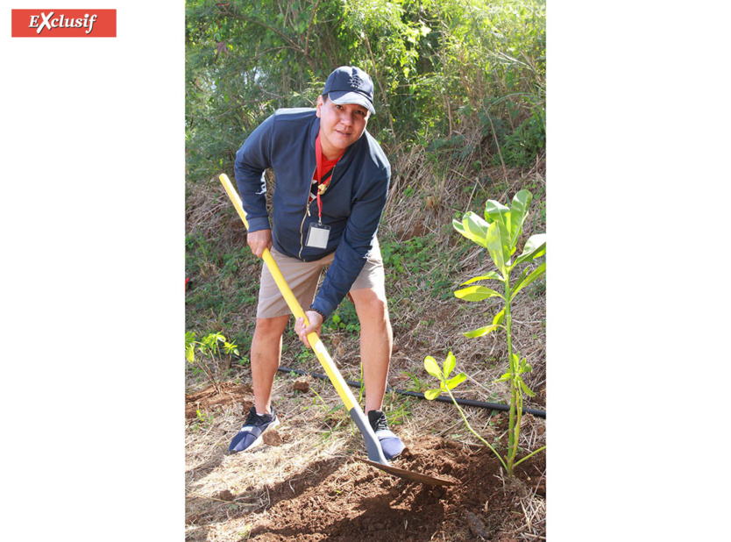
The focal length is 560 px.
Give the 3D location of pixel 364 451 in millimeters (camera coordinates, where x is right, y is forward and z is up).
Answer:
(-5, 2172, -699)

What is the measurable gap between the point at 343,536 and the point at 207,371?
1.63m

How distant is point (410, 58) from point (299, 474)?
263cm

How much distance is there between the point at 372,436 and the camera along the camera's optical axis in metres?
1.81

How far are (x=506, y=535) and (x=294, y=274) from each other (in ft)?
4.06

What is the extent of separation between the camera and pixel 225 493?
1.98 m

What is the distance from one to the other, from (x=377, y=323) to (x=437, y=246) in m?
1.52

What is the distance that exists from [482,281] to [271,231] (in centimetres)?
146

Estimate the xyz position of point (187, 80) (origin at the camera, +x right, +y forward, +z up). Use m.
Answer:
(-1.13, 3.56, 1.21)

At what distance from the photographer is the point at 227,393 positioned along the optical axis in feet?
9.48

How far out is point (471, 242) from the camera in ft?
11.2

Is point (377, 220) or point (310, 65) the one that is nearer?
point (377, 220)

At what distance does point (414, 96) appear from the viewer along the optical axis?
3.73 metres

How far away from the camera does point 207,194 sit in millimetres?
4051

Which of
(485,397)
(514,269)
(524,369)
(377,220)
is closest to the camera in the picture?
(524,369)

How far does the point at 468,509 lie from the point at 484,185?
2.34 metres

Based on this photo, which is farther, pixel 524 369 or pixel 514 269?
pixel 514 269

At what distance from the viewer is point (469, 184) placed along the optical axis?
3662 millimetres

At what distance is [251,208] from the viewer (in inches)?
89.4

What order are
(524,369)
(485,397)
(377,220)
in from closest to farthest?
(524,369) → (377,220) → (485,397)

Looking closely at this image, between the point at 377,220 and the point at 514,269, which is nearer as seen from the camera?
the point at 377,220

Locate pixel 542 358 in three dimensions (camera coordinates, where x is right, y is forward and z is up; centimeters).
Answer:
(79, 251, -39)

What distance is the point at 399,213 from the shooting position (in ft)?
12.7
